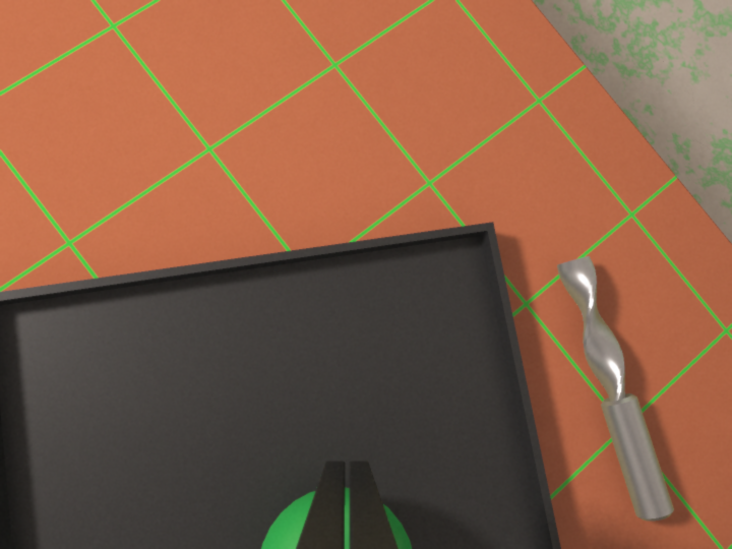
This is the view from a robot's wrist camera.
> Tell me how far into the scene point (172, 544) sits, measured from the camera.
[A] 28.5 in
[B] 11.5 in
[C] 7.3 in
[D] 18.1 in
C
> Between the tray located at (271, 399) and point (524, 417), how far is it?
[A] 1.5 in
[B] 3.2 in
B
> I'm trying to tell which is farther from the camera, point (398, 57) or point (128, 348).
[A] point (128, 348)
[B] point (398, 57)
B
> Tell me the distance from the camera to the tray located at (271, 399).
[A] 16.7 in
[B] 7.7 in
[C] 3.6 in
[D] 1.7 in
B
> If you stretched a string from point (330, 392) straight to point (128, 348), how long would it be?
[A] 2.5 in
[B] 1.1 in
[C] 1.7 in
A
